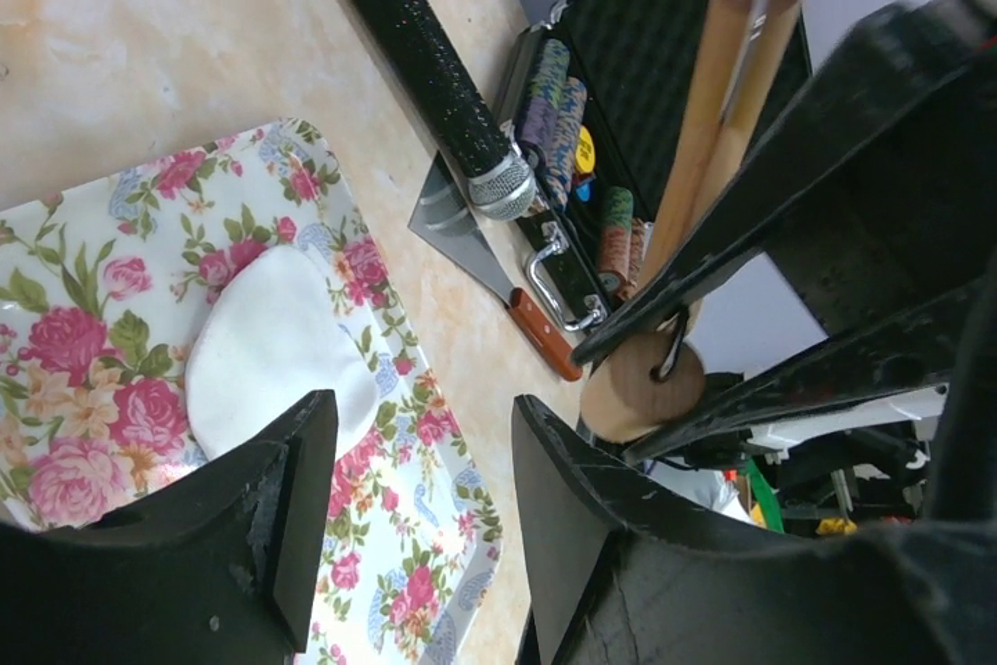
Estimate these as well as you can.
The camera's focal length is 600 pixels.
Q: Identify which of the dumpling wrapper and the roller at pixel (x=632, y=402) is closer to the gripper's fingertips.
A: the roller
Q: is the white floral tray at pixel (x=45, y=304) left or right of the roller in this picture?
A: left
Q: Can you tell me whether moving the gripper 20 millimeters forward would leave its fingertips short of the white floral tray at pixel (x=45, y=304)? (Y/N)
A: Y
